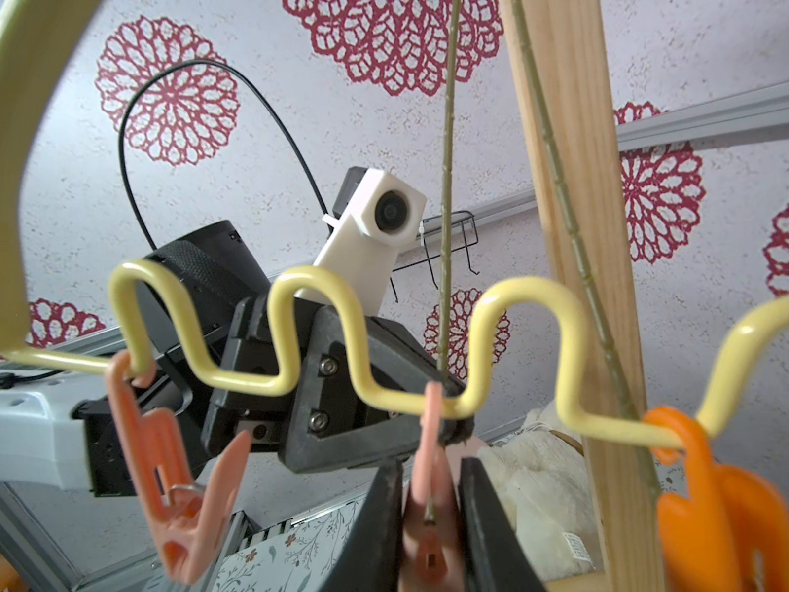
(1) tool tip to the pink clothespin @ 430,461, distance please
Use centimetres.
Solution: It's 2 centimetres.
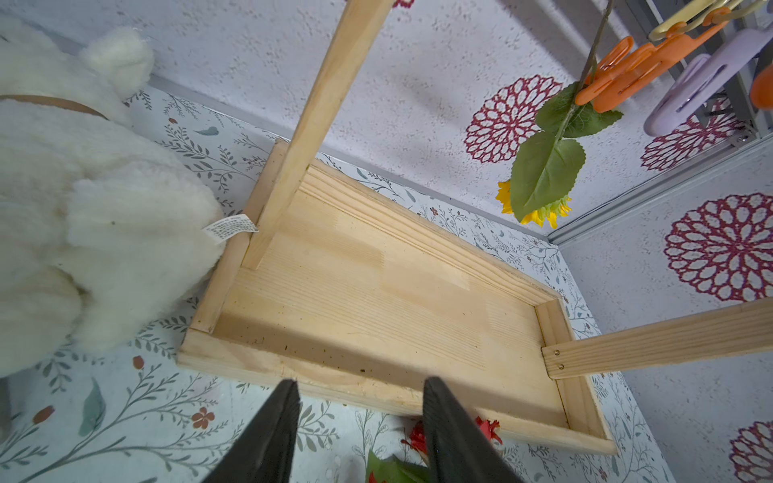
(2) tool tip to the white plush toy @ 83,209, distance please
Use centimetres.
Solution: It's 16 centimetres.
